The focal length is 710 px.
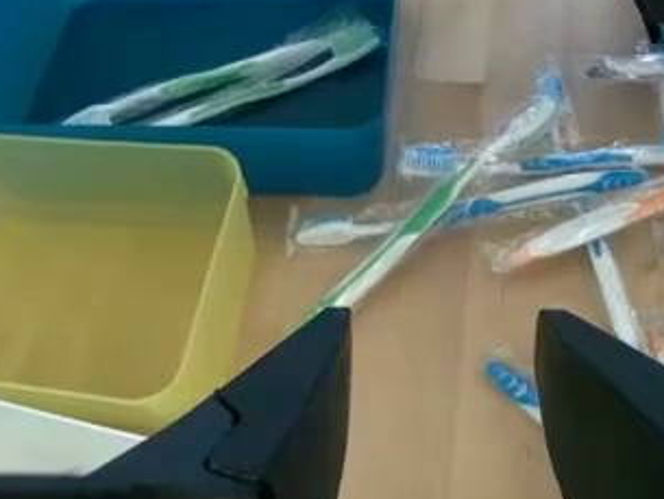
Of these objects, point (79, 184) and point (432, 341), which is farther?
point (79, 184)

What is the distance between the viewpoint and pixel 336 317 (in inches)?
4.01

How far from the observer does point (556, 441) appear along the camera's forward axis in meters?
0.094

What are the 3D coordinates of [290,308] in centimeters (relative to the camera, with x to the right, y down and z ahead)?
(-2.1, 3.0, 36.7)

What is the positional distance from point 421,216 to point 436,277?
0.107 feet

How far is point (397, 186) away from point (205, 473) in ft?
1.112

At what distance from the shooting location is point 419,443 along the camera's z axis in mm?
324

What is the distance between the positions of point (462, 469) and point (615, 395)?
0.255 meters

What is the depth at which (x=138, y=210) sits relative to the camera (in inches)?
15.84

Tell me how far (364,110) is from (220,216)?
0.358 ft

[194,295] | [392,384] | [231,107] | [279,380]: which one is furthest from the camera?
[231,107]

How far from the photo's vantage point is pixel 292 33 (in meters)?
0.464

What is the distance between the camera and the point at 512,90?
419mm

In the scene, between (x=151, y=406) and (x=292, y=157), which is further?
(x=292, y=157)

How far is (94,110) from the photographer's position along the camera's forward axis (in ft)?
1.440

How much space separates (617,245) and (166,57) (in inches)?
12.14

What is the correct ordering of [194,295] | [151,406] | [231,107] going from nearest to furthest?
[151,406] → [194,295] → [231,107]

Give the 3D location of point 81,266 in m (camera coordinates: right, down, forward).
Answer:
(-0.136, 0.009, 0.395)

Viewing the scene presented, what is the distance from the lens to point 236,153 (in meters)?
0.365

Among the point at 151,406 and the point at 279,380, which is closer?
the point at 279,380

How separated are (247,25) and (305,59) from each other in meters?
0.067

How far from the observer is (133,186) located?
1.266 feet

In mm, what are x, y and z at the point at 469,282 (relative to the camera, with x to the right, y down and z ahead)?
(71, 17, 361)
